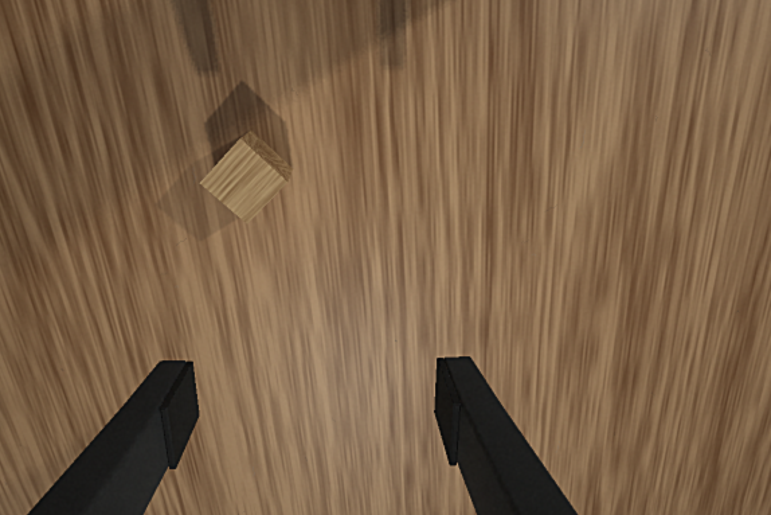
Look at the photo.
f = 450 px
To be in line with the block, the fingertips should slide 38 millimeters to the left.
For the point at (210, 14) versus the point at (767, 478), the item nearer the tool tip is the point at (210, 14).
The along-axis distance from the fingertips to the block works out to 94 millimeters.
In the eye-in-hand camera, the up/down gap between the gripper's aim and the block is 53 millimeters up.
From the end effector fingertips to the point at (19, 468) it is 308 millimeters.
